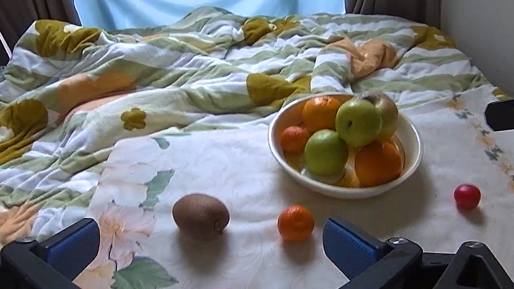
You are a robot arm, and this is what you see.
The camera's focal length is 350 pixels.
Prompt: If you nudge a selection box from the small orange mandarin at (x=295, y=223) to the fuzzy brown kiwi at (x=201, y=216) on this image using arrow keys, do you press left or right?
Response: left

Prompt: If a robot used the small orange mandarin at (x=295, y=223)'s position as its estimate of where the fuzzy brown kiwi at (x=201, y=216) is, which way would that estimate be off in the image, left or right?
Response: right

